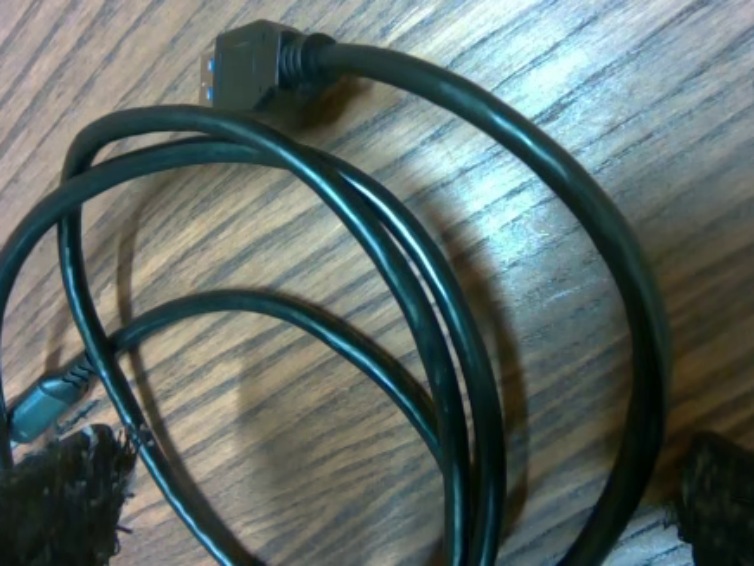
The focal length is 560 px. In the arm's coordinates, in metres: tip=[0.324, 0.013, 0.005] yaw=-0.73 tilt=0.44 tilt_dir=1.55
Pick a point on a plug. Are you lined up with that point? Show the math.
Plug: pixel (263, 78)
Going straight down, the gripper lands at: (427, 437)
Offset right in the picture: about -0.032 m
Offset up in the picture: about 0.066 m
Picture right, in the arm's axes = (cos(yaw), sin(yaw)) = (cos(-0.73), sin(-0.73)) = (0.745, -0.667)
Picture up, in the arm's axes = (-sin(yaw), cos(yaw)) = (0.667, 0.745)
Move = offset right * picture right + offset up * picture up = -0.032 * (0.745, -0.667) + 0.066 * (0.667, 0.745) = (0.020, 0.071) m
Goal = tip + move = (0.324, 0.013) + (0.020, 0.071) = (0.344, 0.084) m
Distance to move = sqrt(0.020^2 + 0.071^2) = 0.074 m
Lined up (within 0.02 m)? 0.074 >= 0.02, so no
